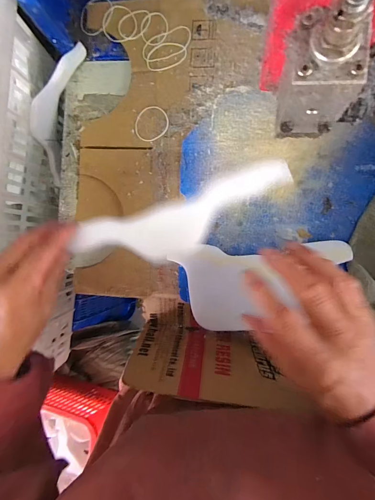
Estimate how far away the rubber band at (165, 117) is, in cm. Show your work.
Endpoints: (151, 105), (151, 143)
Real size ≈ 6.1 cm
Size in pixels = 143 - 105 = 38 px
Focal length ≈ 290 px
Depth = focal length · real size / size in pixels = 290 · 6.1 / 38 = 46.6 cm
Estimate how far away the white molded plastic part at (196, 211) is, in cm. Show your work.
Endpoints: (70, 252), (292, 176)
Real size ≈ 25.2 cm
Size in pixels = √((292 - 70)² + (252 - 176)²) = 235 px
Depth = focal length · real size / size in pixels = 290 · 25.2 / 235 = 31.1 cm
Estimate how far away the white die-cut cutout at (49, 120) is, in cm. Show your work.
Endpoints: (82, 44), (54, 183)
Real size ≈ 25.1 cm
Size in pixels = √((82 - 54)² + (183 - 44)²) = 142 px
Depth = focal length · real size / size in pixels = 290 · 25.1 / 142 = 51.3 cm
